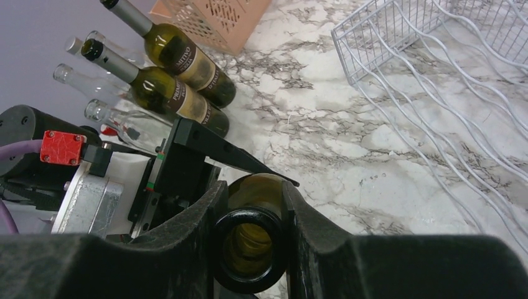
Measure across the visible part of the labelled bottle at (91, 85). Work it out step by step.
True size: about 3.9 cm
Edge pixels: (87, 97), (94, 77)
Size in pixels = sqrt((94 - 87)^2 + (97 - 77)^2) = 21 px
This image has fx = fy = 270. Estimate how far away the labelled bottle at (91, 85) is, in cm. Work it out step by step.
Distance from the camera = focal length * true size / size in pixels = 270 * 3.9 / 21 = 50.1 cm
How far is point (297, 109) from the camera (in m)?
0.521
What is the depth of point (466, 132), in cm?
39.1
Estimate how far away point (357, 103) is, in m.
0.473
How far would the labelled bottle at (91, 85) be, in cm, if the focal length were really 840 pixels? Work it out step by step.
Distance from the camera = focal length * true size / size in pixels = 840 * 3.9 / 21 = 156.0 cm
